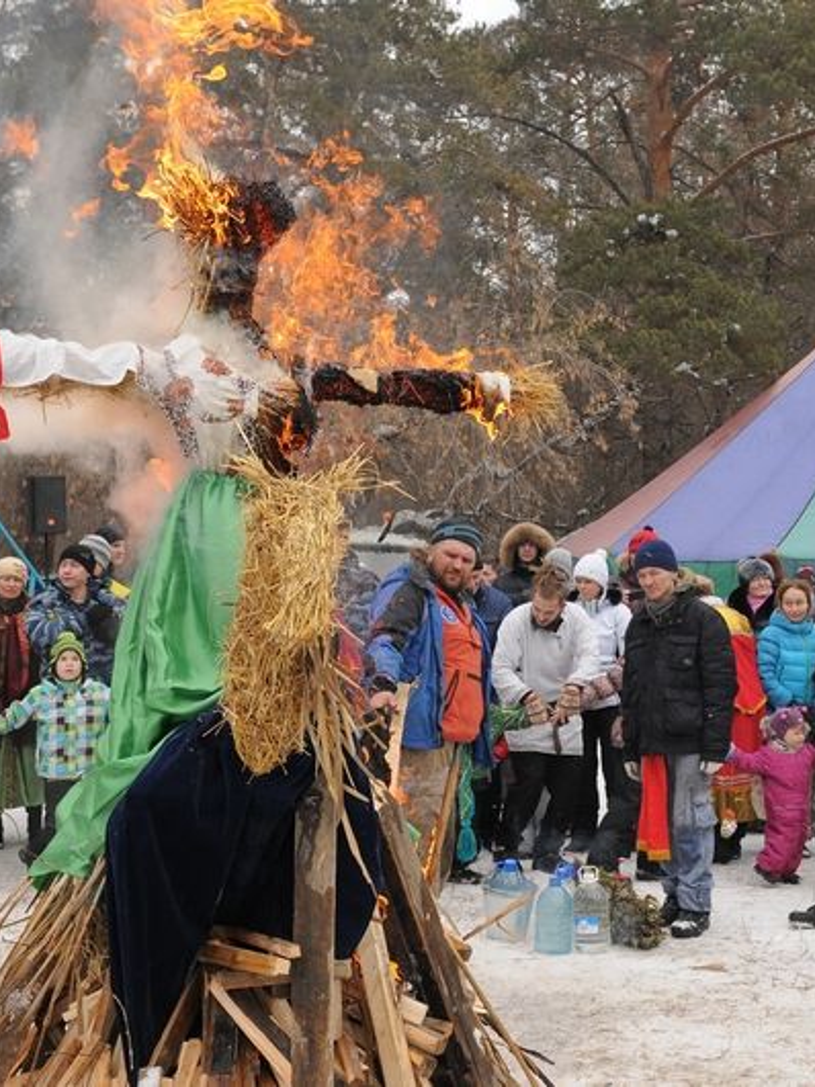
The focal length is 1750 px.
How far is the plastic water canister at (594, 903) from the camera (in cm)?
745.3
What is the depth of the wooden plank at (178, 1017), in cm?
425.0
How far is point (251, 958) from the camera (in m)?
4.207
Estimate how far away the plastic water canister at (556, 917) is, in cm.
727.0
